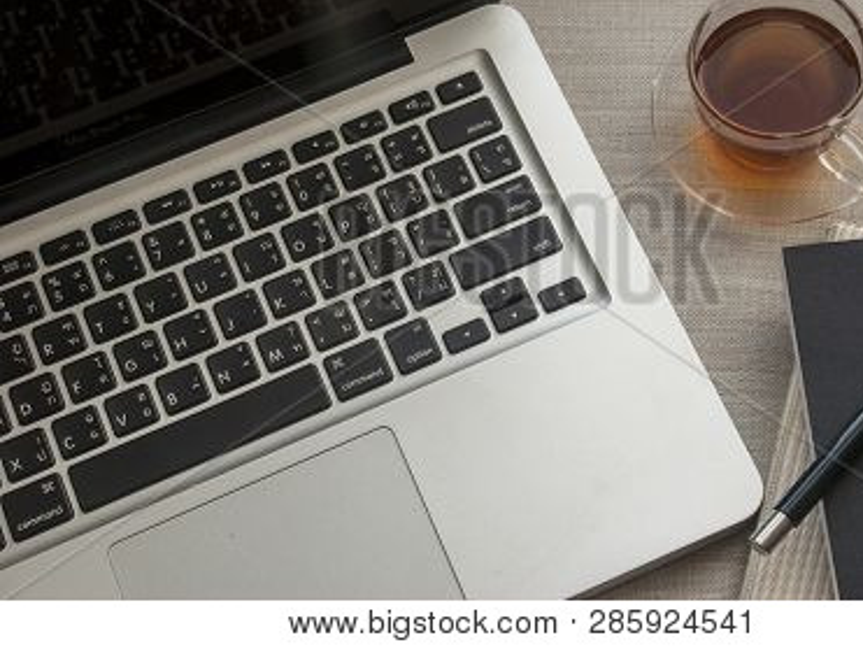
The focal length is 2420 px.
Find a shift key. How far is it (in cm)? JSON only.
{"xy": [505, 252], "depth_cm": 88.2}
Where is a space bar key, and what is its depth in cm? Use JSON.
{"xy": [198, 438], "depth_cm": 86.4}
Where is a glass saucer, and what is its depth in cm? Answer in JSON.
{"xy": [789, 182], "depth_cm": 91.8}
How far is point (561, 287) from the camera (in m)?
0.88
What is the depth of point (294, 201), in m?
0.89
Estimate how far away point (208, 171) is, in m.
0.90
